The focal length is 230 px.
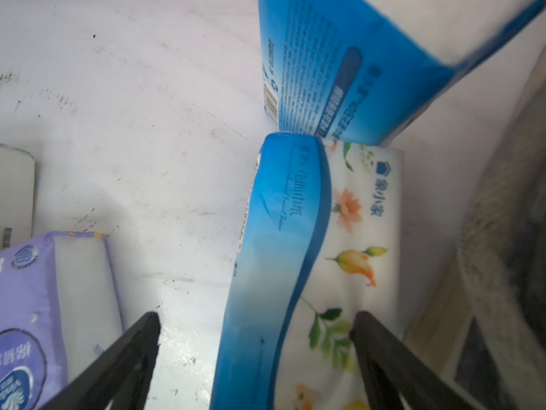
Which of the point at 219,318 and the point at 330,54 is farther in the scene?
the point at 219,318

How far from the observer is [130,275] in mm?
184

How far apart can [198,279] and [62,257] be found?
3.61 inches

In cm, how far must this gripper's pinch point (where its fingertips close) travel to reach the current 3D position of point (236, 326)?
1.0

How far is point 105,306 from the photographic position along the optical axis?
6.51 inches

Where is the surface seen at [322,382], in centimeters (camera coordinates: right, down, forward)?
(1.8, 6.1, 8.9)

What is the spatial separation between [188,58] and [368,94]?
19.5cm

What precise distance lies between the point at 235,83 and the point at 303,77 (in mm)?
122

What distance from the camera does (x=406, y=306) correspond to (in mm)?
180

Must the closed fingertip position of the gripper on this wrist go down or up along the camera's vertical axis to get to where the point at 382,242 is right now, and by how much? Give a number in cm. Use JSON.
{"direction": "up", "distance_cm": 3.3}

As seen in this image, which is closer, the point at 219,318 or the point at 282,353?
the point at 282,353

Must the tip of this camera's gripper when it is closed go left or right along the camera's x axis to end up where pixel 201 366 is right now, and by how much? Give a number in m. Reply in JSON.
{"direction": "left", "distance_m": 0.048}

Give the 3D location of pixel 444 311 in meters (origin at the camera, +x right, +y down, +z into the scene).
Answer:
(0.121, 0.070, 0.177)

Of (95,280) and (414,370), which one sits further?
(95,280)

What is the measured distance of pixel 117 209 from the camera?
0.629 ft

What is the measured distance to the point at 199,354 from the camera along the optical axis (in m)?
0.17

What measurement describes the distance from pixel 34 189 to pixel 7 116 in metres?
0.08

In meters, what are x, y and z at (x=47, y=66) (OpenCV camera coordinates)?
(-0.234, -0.134, 0.214)

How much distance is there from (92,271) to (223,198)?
0.11 m

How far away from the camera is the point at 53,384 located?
0.390ft

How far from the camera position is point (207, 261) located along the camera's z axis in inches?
7.29

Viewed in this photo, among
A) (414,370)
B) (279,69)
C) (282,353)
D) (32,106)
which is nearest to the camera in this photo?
(414,370)

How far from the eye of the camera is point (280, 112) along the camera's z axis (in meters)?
0.16

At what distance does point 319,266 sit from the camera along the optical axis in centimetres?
9.4

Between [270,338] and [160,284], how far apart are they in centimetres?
13.1

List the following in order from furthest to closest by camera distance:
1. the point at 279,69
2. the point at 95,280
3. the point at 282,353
the point at 95,280
the point at 279,69
the point at 282,353

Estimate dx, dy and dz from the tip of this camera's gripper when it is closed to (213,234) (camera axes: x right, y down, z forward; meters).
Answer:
(-0.043, -0.025, 0.092)
